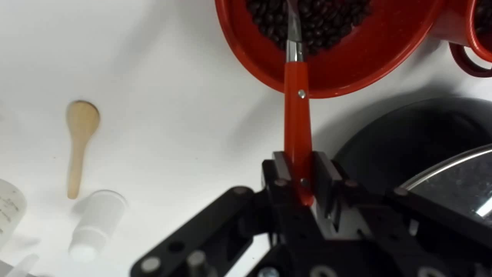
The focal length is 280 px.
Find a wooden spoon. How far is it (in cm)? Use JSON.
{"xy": [82, 114], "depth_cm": 27.9}
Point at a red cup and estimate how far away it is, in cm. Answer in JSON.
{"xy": [453, 28], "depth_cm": 19.8}
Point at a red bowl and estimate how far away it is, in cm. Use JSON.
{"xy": [349, 66], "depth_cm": 23.0}
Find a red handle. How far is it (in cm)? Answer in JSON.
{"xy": [298, 143], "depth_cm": 15.7}
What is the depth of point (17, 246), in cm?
36.0
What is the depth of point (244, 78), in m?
0.27
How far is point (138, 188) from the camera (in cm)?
33.0
